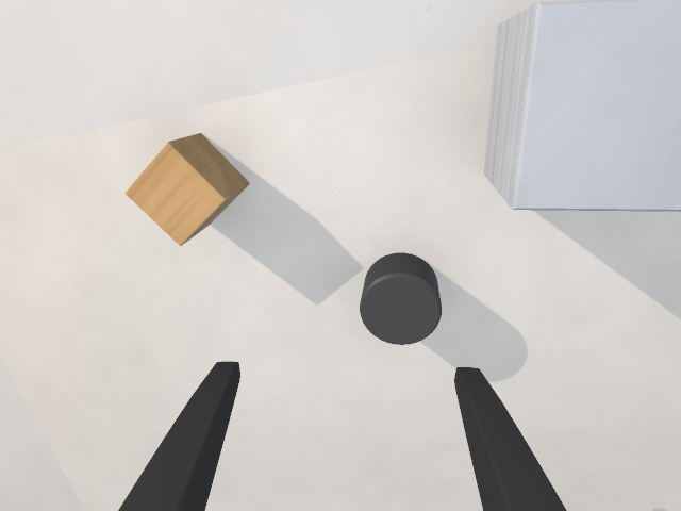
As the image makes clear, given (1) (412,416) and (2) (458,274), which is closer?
(2) (458,274)

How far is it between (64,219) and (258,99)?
0.122 meters

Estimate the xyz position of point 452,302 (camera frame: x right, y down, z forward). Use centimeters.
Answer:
(5.4, 2.3, 21.3)

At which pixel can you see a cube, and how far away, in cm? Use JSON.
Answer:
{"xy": [186, 186], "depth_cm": 17.6}

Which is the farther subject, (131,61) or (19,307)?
(19,307)

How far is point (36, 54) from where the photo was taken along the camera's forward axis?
19.6 cm

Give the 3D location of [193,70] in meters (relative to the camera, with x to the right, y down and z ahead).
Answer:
(-0.064, -0.080, 0.190)

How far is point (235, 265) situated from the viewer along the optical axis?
22.2 centimetres

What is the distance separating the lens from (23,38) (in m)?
0.194

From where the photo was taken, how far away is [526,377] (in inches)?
8.78

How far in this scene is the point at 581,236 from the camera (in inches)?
7.60

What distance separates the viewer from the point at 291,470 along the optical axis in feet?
0.885

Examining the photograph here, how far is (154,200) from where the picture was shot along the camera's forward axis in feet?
0.593

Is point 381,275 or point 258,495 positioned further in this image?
point 258,495

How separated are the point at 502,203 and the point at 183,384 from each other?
0.656 ft

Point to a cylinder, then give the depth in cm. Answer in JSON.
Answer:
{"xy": [400, 299], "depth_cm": 18.8}

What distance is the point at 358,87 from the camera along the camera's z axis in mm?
183

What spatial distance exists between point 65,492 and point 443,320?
292 millimetres

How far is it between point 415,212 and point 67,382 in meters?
0.233
